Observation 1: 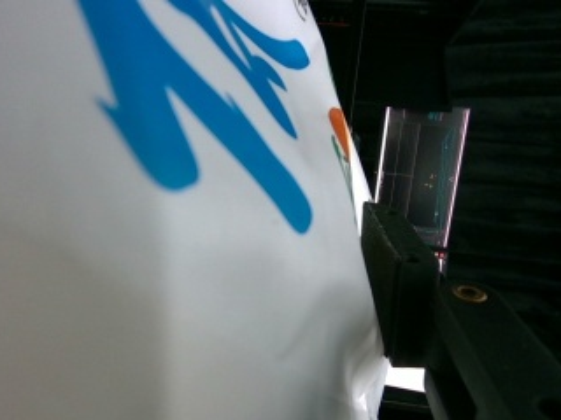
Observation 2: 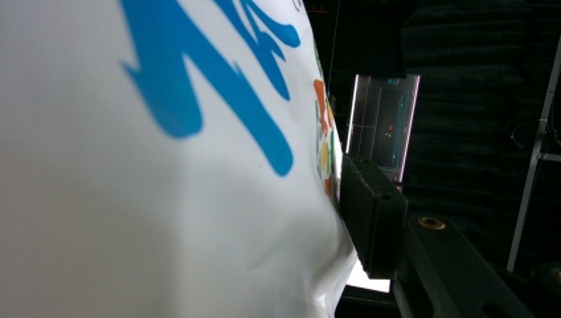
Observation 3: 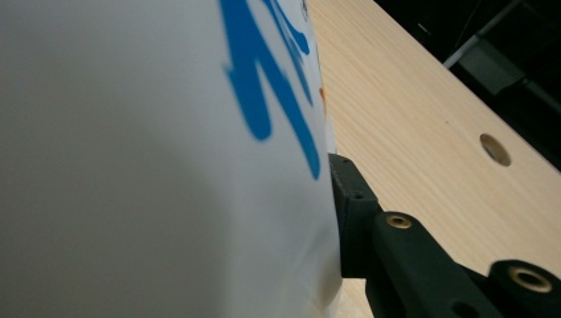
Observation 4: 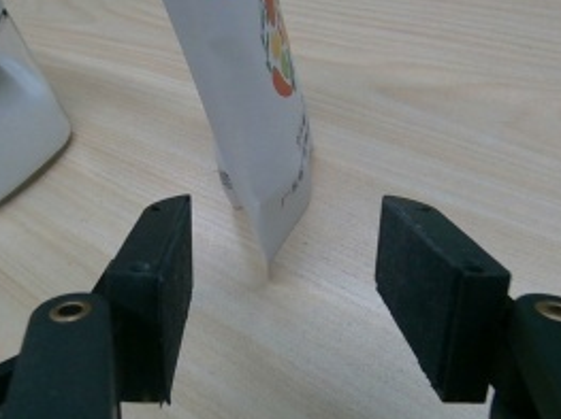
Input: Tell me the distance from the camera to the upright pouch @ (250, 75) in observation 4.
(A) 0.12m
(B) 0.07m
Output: (A)
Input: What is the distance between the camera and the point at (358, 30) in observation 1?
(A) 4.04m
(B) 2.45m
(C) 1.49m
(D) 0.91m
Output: (C)
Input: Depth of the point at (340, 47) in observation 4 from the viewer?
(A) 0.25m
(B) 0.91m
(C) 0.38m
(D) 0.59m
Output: (A)
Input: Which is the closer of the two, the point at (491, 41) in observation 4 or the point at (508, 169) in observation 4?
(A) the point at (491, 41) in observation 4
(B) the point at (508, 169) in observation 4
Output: (B)
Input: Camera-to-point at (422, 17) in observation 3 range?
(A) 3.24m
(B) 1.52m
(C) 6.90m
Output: (B)
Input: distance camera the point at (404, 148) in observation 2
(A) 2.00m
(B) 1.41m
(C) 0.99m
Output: (A)
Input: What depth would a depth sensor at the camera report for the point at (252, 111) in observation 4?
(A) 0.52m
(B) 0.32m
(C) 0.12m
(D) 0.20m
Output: (C)
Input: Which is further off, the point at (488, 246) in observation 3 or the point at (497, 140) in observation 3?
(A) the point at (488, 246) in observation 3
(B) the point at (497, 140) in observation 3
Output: (B)
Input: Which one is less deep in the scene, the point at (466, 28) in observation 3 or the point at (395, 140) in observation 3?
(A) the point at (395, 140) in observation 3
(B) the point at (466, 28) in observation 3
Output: (A)
